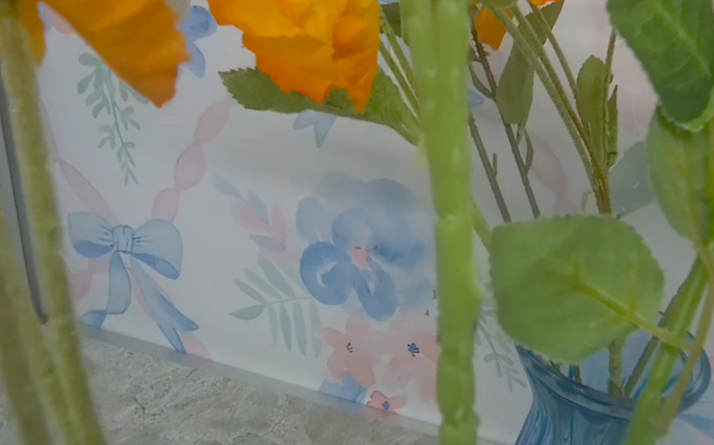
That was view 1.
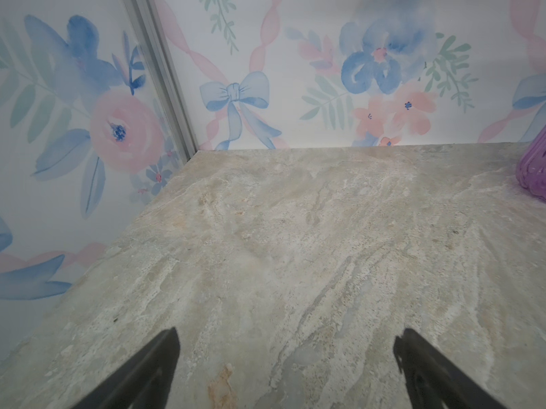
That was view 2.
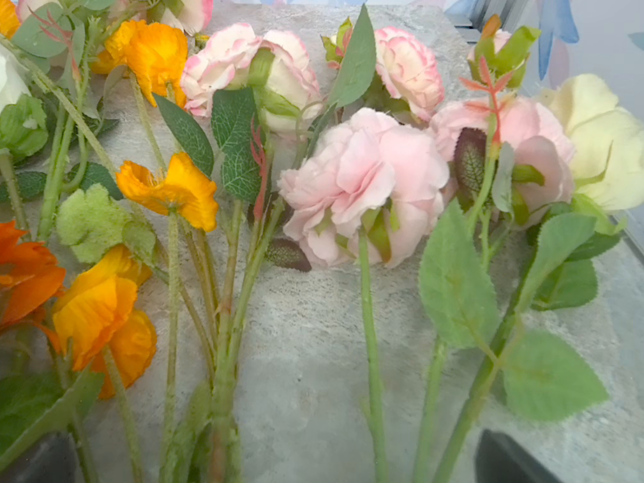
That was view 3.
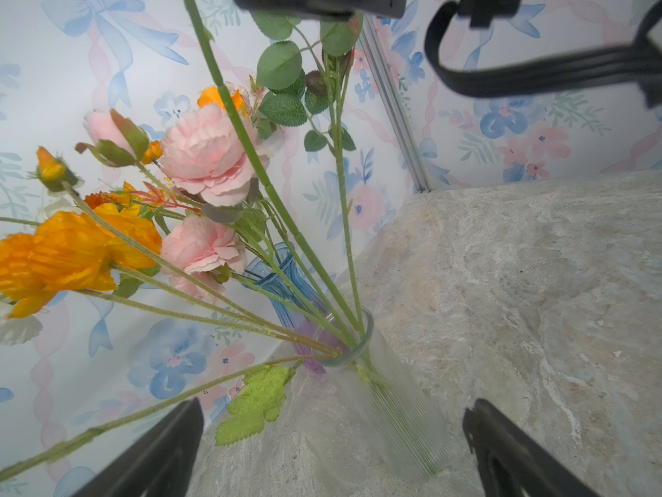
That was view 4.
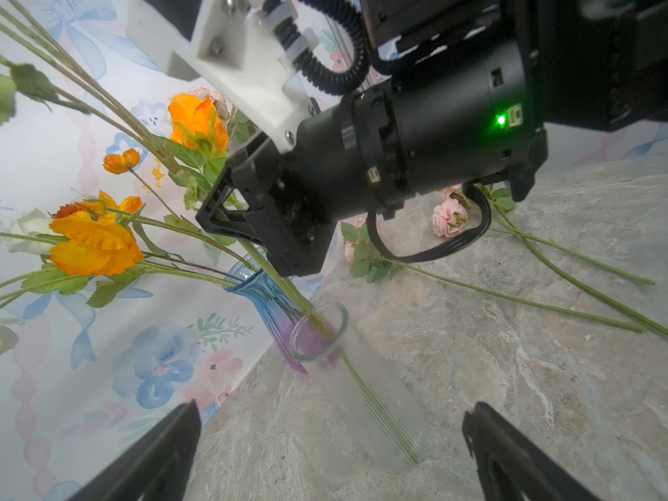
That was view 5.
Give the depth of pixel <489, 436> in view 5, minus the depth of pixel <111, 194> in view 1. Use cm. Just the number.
-54.9
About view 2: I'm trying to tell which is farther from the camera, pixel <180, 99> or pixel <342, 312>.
pixel <180, 99>
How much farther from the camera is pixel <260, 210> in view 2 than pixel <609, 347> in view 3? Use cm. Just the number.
10.1
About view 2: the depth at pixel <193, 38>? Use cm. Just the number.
42.4
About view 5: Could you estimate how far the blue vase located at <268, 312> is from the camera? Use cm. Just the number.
46.1
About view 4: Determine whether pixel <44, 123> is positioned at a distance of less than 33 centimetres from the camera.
no
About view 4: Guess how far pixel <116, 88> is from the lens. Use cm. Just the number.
48.1
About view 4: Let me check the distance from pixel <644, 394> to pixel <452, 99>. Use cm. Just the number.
65.8
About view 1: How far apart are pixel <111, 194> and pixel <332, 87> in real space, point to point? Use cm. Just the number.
52.9
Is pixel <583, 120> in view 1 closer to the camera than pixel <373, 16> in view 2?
yes
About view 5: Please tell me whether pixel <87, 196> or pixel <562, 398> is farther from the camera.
pixel <87, 196>
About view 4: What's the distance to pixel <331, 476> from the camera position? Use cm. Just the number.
36.8
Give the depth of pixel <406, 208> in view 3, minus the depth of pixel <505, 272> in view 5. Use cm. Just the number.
-27.2
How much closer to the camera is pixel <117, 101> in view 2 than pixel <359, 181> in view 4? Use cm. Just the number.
41.3
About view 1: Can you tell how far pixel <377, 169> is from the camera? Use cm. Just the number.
50.2
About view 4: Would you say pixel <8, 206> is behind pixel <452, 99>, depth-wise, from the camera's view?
no
